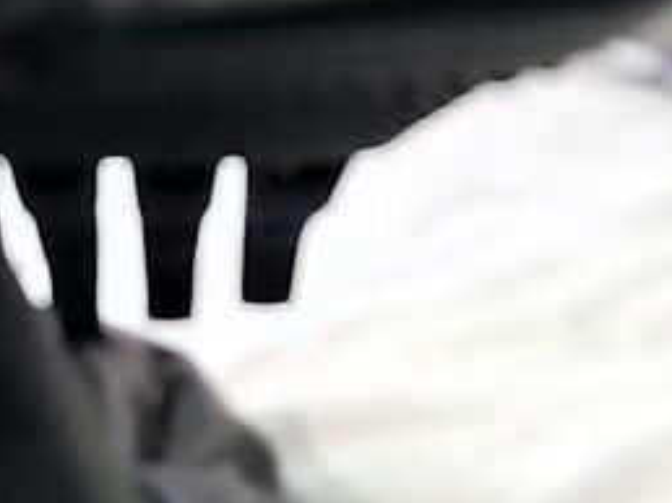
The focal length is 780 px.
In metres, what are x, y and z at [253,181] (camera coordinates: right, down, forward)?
(-0.011, -0.009, 0.103)

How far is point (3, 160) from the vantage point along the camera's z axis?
0.255 feet

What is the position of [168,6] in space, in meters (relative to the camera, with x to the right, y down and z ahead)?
(-0.012, -0.018, 0.058)

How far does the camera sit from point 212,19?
0.059 meters

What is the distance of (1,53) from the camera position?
0.058m

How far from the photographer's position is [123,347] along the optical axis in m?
0.137

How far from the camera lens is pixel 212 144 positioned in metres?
0.070

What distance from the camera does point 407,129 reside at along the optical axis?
0.074 m

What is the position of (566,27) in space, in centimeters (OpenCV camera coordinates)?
(1.5, -1.5, 6.1)

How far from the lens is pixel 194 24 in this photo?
0.059 m

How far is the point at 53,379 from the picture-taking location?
73mm

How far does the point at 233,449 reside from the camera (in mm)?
166
